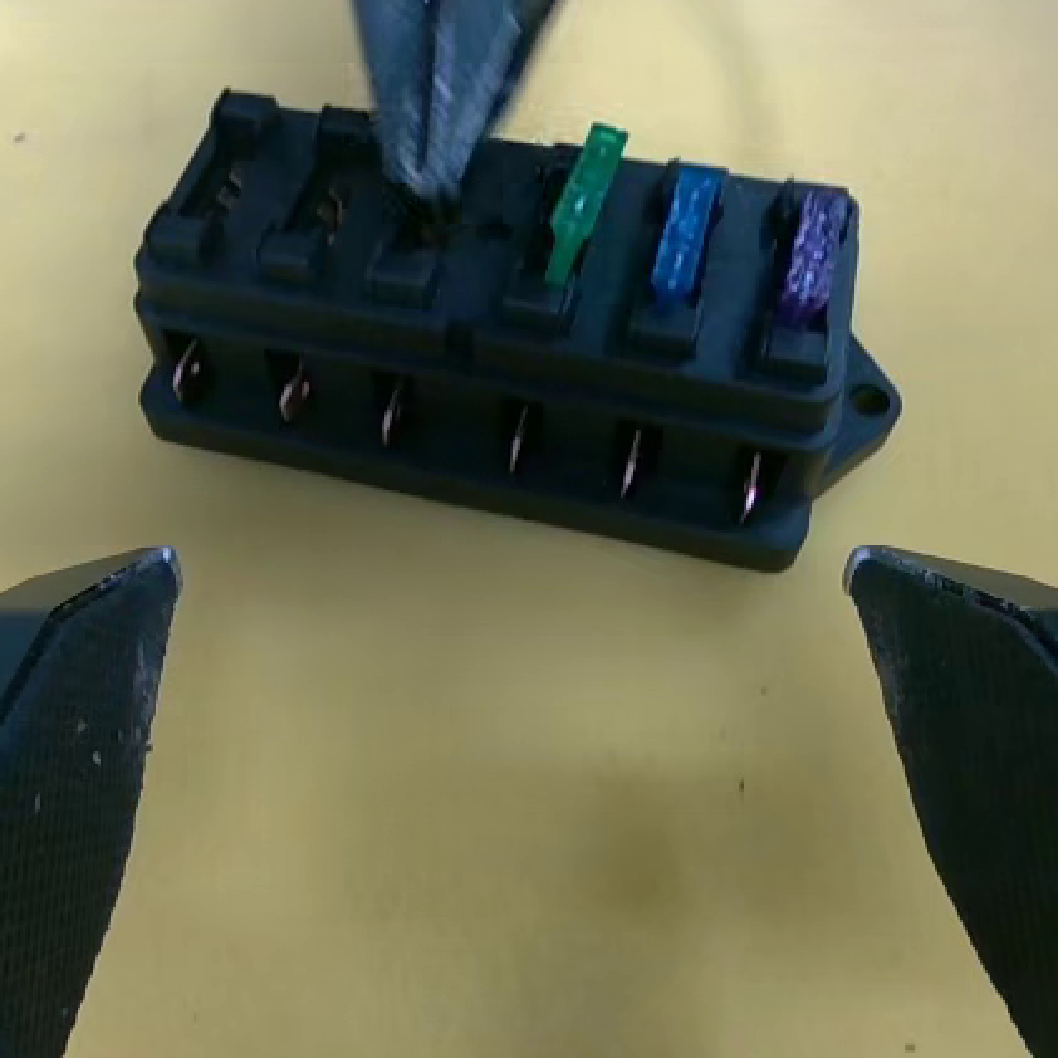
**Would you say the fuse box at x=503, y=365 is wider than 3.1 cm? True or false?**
true

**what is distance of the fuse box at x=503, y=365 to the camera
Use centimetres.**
12.9 cm

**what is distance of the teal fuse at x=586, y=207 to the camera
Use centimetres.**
12.8 cm

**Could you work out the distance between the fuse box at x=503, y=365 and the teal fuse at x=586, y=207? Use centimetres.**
2.3 cm

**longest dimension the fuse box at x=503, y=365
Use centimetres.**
11.1 cm

